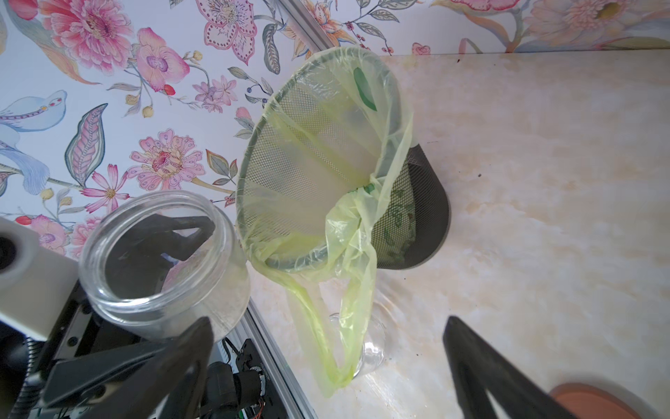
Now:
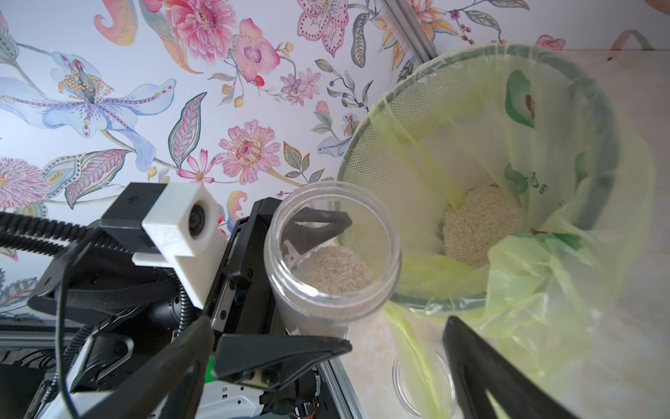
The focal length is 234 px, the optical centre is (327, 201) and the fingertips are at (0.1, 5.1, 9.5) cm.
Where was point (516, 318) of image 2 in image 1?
[349, 255]
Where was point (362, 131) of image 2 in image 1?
[259, 128]
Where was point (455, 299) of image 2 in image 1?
[311, 251]
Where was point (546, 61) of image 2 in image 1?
[367, 59]
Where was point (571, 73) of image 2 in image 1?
[377, 66]
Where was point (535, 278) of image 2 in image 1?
[354, 220]
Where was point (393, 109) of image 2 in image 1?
[283, 107]
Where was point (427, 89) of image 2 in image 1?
[307, 87]
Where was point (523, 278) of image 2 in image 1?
[347, 222]
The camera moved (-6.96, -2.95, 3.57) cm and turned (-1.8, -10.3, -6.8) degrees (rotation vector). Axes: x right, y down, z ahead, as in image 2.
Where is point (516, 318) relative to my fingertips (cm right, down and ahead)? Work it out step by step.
Same point in image 1: (349, 255)
Lens distortion: small
With the camera's turn undone = (349, 255) rotated by (1.8, 10.3, 6.8) degrees = (386, 254)
Shift in x = 386 - 516 = -130 px
Pixels from centre = 386 - 327 = 59 px
Depth = (focal length × move right - pixels from centre × move ahead) / shift = (234 × (-6.96) - 59 × 3.57) / (-130) = (-1628.64 - 210.63) / (-130) = -1839.27 / (-130) = 14.1 cm
Right of the camera ≈ 11.4 cm
Down from the camera ≈ 6.7 cm
From the fingertips = (right, down, depth) - fingertips = (11.4, 6.7, 14.1) - (0.1, 5.1, 9.5) = (11.3, 1.6, 4.6) cm
Is that point where the fingertips would close? no
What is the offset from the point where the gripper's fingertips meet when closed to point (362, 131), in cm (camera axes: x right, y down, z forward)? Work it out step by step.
Same point in image 1: (259, 128)
Lens distortion: small
With the camera's turn undone = (259, 128) rotated by (1.8, 10.3, 6.8) degrees = (311, 117)
Shift in x = 311 - 362 = -51 px
Pixels from centre = 311 - 327 = -16 px
Depth = (focal length × move right - pixels from centre × move ahead) / shift = (234 × (-6.96) - (-16) × 3.57) / (-51) = (-1628.64 - (-57.12)) / (-51) = -1571.52 / (-51) = 30.8 cm
Right of the camera ≈ 4.6 cm
Down from the camera ≈ -8.6 cm
From the fingertips = (right, down, depth) - fingertips = (4.6, -8.6, 30.8) - (0.1, 5.1, 9.5) = (4.5, -13.7, 21.3) cm
Is that point where the fingertips would close? no
